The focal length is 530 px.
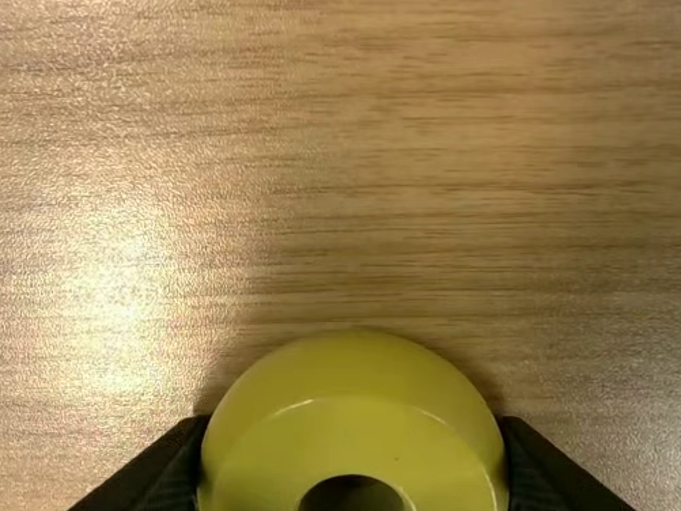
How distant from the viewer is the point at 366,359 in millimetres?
81

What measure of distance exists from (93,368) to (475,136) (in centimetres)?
7.6

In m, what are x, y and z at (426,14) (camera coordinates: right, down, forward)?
(0.013, -0.035, 0.076)

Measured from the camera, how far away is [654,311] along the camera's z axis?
0.288ft

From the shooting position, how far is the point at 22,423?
9.7 cm

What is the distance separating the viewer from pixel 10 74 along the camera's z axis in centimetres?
8.0

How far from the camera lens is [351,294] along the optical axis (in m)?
0.088

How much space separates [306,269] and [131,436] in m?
0.046

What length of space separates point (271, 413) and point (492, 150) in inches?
2.04

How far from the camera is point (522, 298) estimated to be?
0.088 m

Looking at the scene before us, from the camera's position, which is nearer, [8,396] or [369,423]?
[369,423]

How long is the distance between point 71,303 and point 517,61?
3.24 inches

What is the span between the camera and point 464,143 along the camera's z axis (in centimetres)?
8.1

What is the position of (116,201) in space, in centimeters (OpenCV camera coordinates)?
(-3.6, -0.9, 8.5)

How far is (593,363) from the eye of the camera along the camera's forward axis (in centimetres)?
9.1

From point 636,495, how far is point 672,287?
0.137 feet

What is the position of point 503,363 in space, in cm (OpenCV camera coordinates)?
(2.8, 1.9, 9.1)

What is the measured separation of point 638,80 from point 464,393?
55 mm

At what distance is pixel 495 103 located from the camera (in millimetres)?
80

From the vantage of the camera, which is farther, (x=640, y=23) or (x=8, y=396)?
(x=8, y=396)
